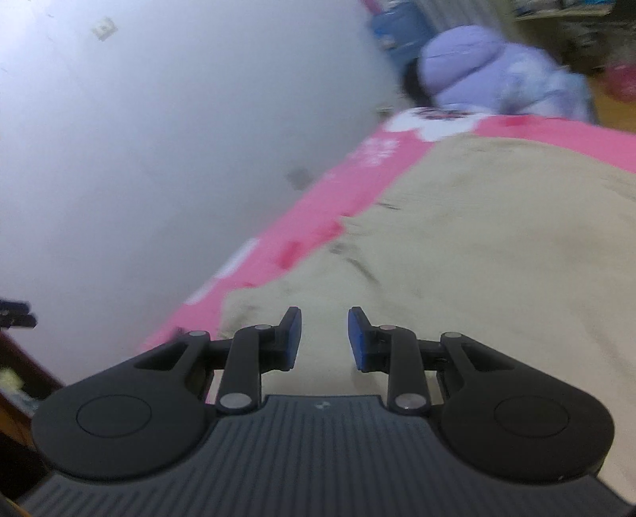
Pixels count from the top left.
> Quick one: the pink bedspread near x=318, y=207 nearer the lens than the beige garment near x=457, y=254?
no
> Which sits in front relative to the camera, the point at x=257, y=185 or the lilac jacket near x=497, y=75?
Closer: the lilac jacket near x=497, y=75
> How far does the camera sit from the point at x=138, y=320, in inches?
42.9 inches or so.
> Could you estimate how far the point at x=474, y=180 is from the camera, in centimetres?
It's about 30.0 centimetres away.
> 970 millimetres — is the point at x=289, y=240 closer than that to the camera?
yes
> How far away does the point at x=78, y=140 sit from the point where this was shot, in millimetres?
795 millimetres from the camera.
